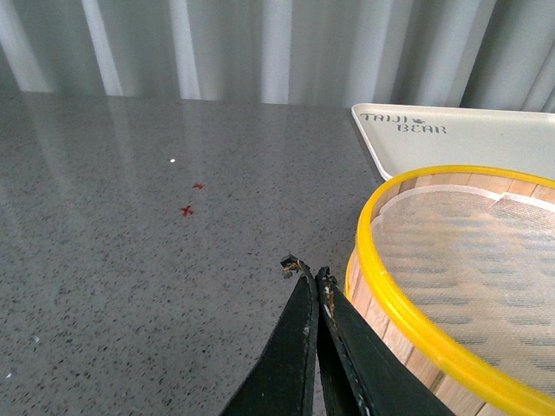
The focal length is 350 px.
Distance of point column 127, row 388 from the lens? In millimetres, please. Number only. 200
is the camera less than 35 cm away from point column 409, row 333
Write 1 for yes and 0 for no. 1
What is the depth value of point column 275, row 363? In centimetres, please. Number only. 7
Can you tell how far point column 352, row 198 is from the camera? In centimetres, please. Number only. 38
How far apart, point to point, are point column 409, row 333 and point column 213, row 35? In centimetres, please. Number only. 56
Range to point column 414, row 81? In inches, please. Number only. 25
